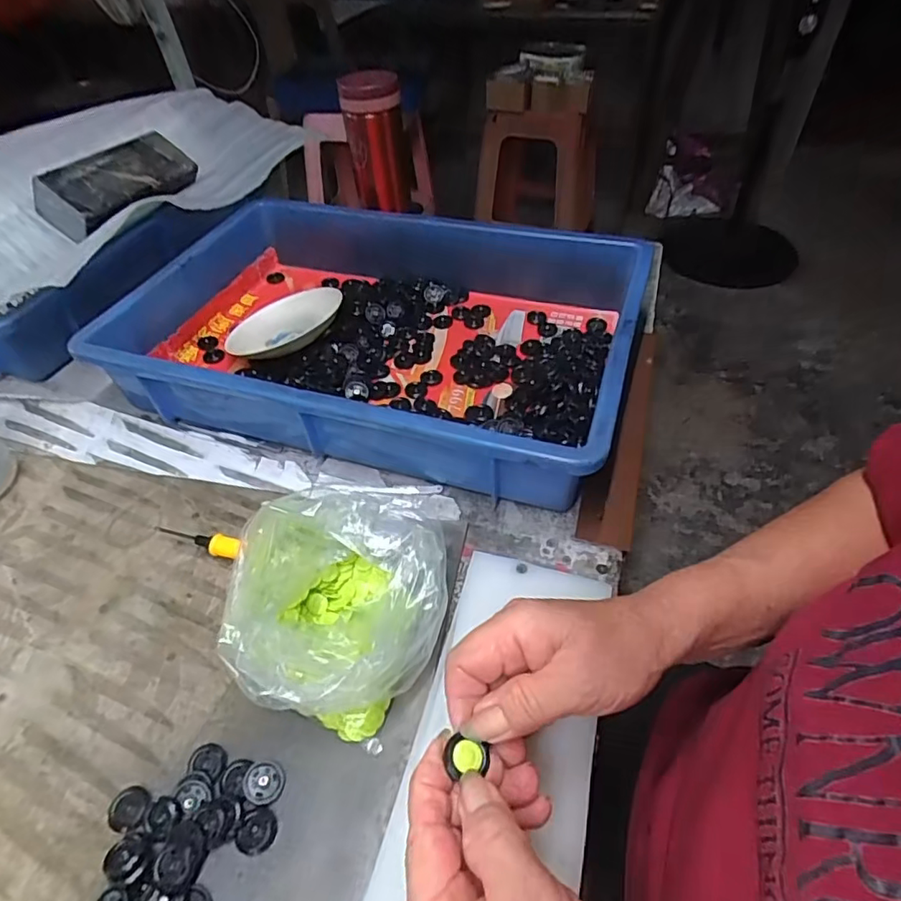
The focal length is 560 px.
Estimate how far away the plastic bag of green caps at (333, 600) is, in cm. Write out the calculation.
Edge pixels: (345, 490), (346, 742)
Physical size: about 15.2 cm
Size in pixels = sqrt((346 - 345)^2 + (742 - 490)^2) = 252 px
Distance = focal length * physical size / size in pixels = 560 * 15.2 / 252 = 33.8 cm
